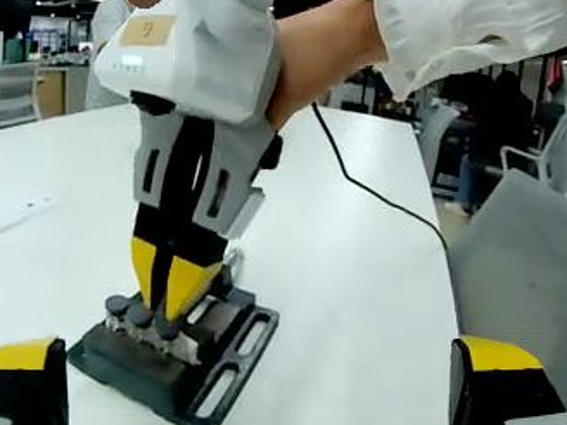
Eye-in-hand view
* **distance camera to the clamped vials at (142,318):** 227mm.
* **distance camera to the surface at (517,234):** 389mm.
* **distance camera to the surface at (284,275):** 418mm.
* **distance camera to the surface at (353,170):** 858mm.
* **distance camera to the surface at (331,374):** 286mm.
